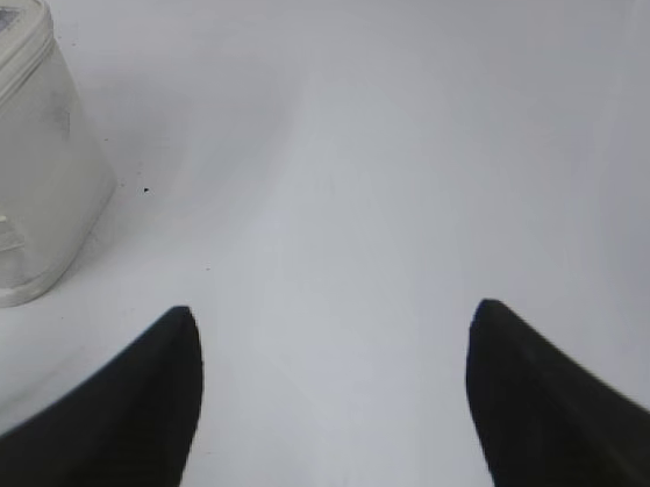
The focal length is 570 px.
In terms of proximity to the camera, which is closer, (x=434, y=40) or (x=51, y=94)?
(x=51, y=94)

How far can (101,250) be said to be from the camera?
39.6 centimetres

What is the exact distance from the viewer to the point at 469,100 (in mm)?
483

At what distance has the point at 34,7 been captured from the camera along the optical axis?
319 millimetres

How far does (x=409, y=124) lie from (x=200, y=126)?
0.561ft

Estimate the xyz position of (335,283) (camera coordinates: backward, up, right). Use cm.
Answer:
(-37.9, -2.6, 0.7)

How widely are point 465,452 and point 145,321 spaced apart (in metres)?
0.207

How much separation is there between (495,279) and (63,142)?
28.8cm

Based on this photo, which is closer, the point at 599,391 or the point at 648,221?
the point at 599,391

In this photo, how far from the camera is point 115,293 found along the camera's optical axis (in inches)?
14.85

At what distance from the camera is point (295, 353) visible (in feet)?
1.151

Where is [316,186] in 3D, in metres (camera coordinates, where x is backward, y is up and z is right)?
(-0.428, 0.043, -0.006)

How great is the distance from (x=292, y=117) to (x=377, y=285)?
173mm

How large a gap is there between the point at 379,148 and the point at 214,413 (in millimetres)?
236

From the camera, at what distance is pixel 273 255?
15.47 inches

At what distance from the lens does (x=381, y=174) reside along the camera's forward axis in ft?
1.426

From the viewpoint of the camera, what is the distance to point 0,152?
0.301 metres

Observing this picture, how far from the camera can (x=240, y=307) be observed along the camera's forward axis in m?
0.370

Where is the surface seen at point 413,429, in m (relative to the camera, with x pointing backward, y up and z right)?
(-0.323, -0.105, 0.050)

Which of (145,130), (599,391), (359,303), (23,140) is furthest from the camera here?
(145,130)

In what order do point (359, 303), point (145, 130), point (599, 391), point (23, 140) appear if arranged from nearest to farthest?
point (599, 391), point (23, 140), point (359, 303), point (145, 130)

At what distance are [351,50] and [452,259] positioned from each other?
240mm

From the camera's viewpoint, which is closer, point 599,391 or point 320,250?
point 599,391
